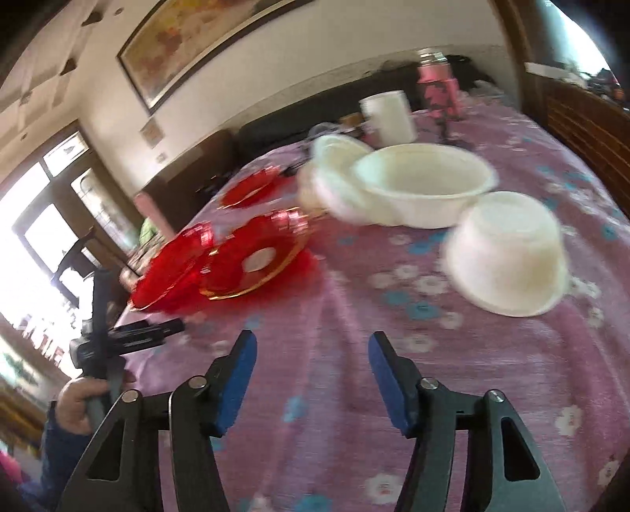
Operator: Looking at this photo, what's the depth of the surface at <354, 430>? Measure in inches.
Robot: About 5.4 in.
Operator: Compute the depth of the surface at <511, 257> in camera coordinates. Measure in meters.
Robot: I'd estimate 0.129 m.
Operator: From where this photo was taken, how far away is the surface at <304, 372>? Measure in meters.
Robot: Its depth is about 0.187 m.
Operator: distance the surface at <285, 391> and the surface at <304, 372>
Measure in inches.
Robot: Best guess: 0.9 in.
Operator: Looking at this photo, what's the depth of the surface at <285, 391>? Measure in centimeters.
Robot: That's 18.1 cm.
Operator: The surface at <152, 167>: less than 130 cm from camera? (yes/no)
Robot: no
